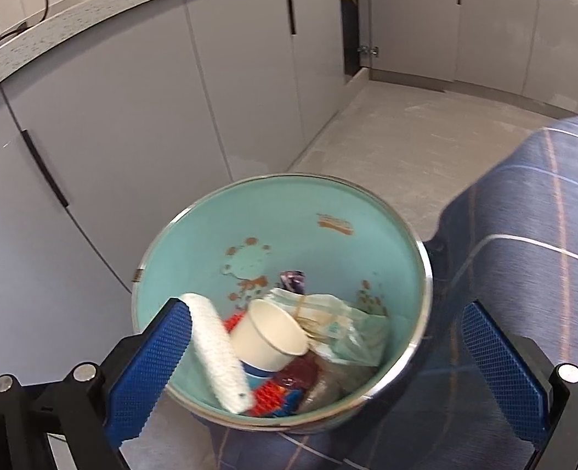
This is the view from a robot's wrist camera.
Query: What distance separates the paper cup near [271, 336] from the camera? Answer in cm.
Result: About 27.2 centimeters.
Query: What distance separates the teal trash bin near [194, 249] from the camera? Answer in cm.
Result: About 31.7 centimeters.
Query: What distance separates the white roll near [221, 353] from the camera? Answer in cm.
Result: About 25.8 centimeters.
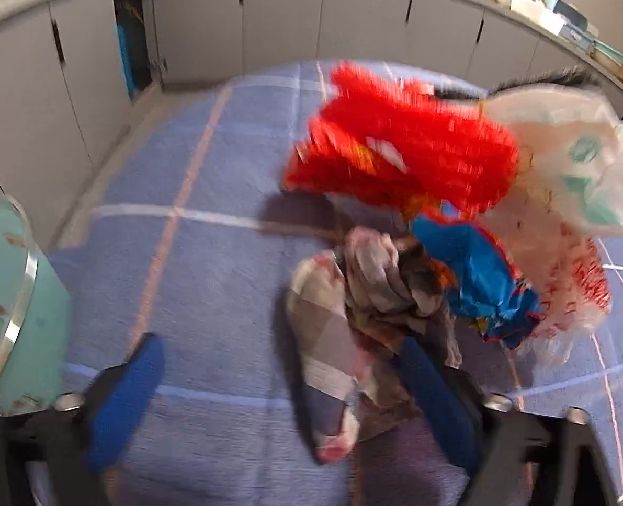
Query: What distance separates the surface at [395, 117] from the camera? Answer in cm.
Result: About 12.4 centimeters.
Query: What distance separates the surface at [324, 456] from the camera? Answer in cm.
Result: About 9.6 centimeters.
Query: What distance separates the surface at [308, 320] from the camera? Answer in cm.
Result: About 11.7 centimeters.
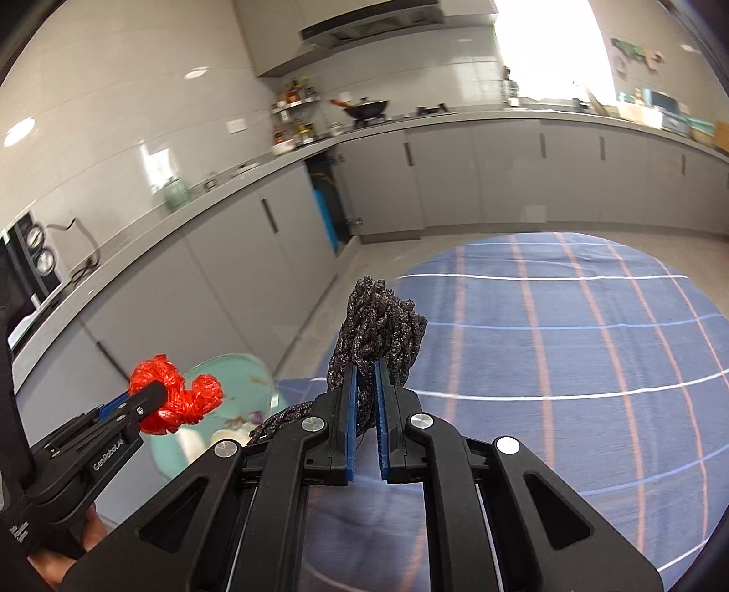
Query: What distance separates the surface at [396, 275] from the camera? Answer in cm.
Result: About 156.9 centimeters.
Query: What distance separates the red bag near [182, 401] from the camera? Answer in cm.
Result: About 16.9 centimeters.
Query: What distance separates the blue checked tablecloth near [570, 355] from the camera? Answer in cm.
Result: About 22.6 centimeters.
